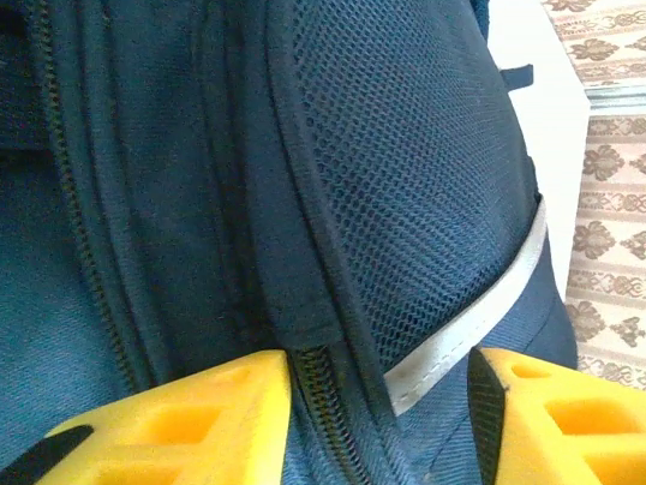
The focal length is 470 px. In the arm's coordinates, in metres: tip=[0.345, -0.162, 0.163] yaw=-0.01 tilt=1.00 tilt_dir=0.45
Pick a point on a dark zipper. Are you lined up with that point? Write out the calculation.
Dark zipper: pixel (326, 402)
Spot straight below the gripper: (382, 369)
Gap right in the picture ≈ -0.016 m
Gap up in the picture ≈ 0.000 m
Picture right, in the arm's axes = (cos(yaw), sin(yaw)) = (cos(-0.01), sin(-0.01)) = (1.000, -0.010)
Picture up, in the arm's axes = (-sin(yaw), cos(yaw)) = (0.010, 1.000)
Move = gap right · picture right + gap up · picture up = -0.016 · (1.000, -0.010) + 0.000 · (0.010, 1.000) = (-0.016, 0.000) m
Goal = tip + move = (0.345, -0.162) + (-0.016, 0.000) = (0.329, -0.162) m
Distance to move = √((-0.016)² + 0.000²) = 0.016 m
Lined up (within 0.02 m)? 0.016 < 0.02, so yes
